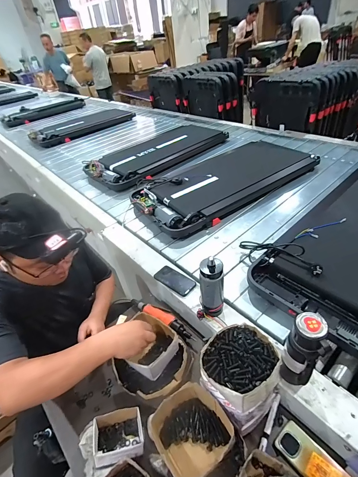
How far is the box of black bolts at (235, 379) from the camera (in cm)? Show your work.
Opposite edges: (209, 339), (267, 413)
Real size ≈ 22.6 cm
Size in the image = √((267 − 209)² + (413 − 339)²) = 94 px
Focal length ≈ 250 px
Depth = focal length × real size / size in the image = 250 × 22.6 / 94 = 60.1 cm
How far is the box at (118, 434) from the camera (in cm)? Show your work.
Opposite edges: (117, 409), (117, 463)
Real size ≈ 13.6 cm
Size in the image = 463 − 409 = 54 px
Depth = focal length × real size / size in the image = 250 × 13.6 / 54 = 63.0 cm
